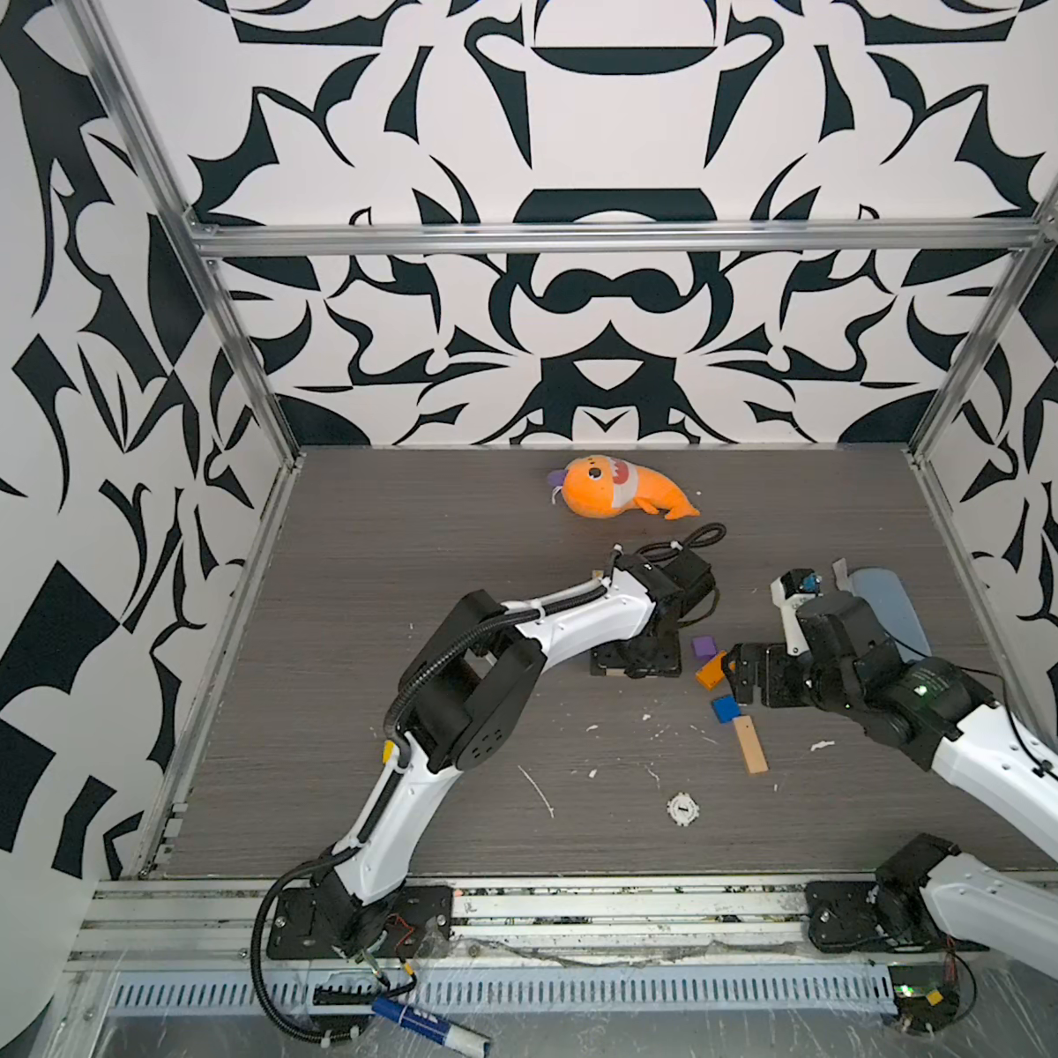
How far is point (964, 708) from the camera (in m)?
0.535
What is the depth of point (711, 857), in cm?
79.6
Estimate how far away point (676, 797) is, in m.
0.842
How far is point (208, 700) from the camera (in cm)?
99.0
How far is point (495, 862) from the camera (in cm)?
79.8
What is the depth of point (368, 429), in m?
1.247
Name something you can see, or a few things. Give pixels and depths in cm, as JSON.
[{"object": "natural wood long block", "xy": [750, 741], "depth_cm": 88.3}, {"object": "blue wood cube", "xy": [726, 710], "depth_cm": 90.3}, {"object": "white gear shaped piece", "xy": [682, 808], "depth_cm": 83.3}, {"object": "grey blue pouch", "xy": [883, 592], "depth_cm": 101.4}, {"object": "orange plush fish toy", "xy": [590, 487], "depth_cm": 106.6}]
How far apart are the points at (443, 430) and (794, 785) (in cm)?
83.7
